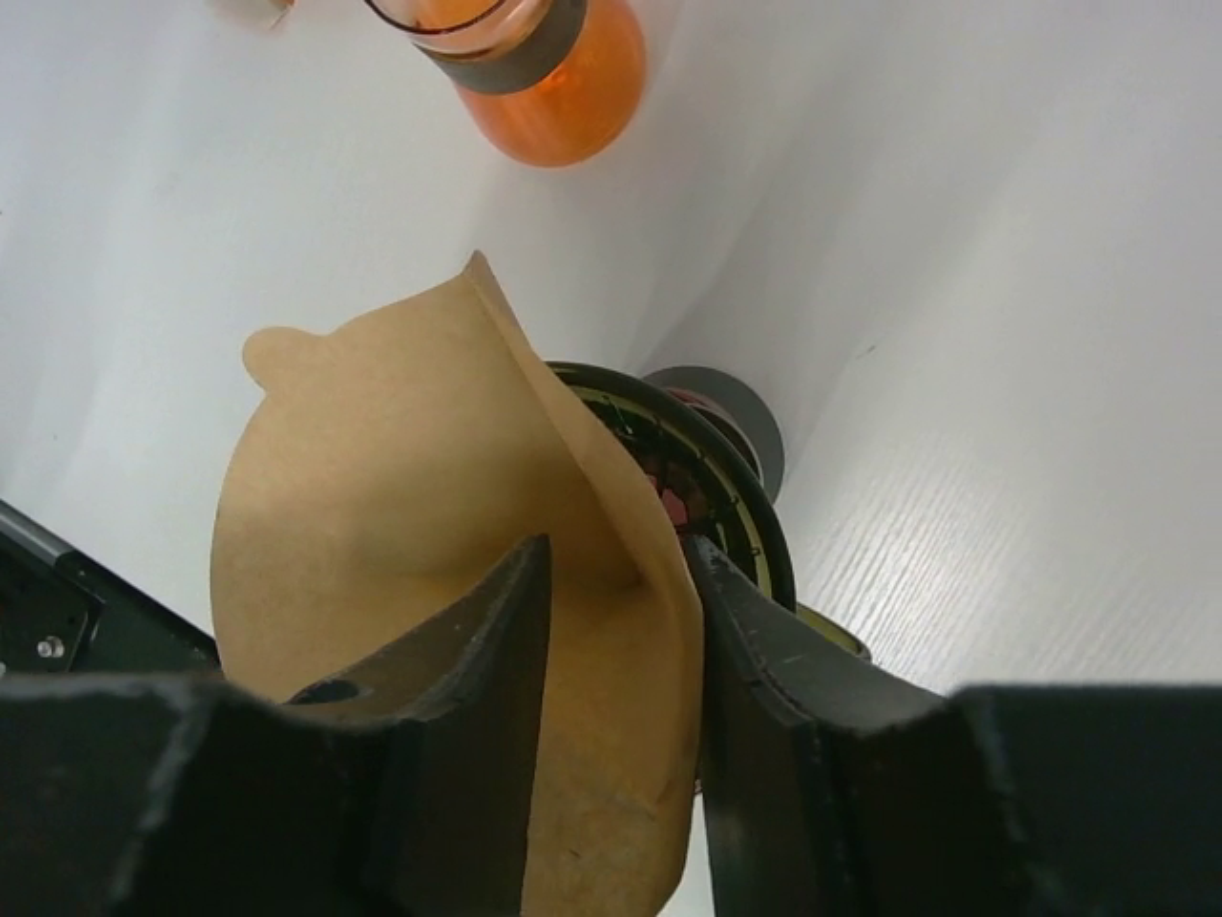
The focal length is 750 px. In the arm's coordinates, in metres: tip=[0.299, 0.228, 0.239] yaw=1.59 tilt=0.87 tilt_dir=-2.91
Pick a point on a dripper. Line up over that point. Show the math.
Dripper: at (715, 478)
Going straight down, the gripper lands at: (727, 479)
Error right in the image ≈ 0.018 m
Error up in the image ≈ 0.013 m
Image right, in the arm's axes = (cos(yaw), sin(yaw)) = (cos(1.59), sin(1.59)) = (-0.019, 1.000)
Image up, in the arm's axes = (-sin(yaw), cos(yaw)) = (-1.000, -0.019)
Move = error right × image right + error up × image up = 0.018 × (-0.019, 1.000) + 0.013 × (-1.000, -0.019) = (-0.013, 0.018) m
Goal = tip + move = (0.299, 0.228) + (-0.013, 0.018) = (0.286, 0.246) m
Length of the move = √((-0.013)² + 0.018²) = 0.022 m
Lined up to begin with (within 0.02 m)? 0.022 ≥ 0.02, so no
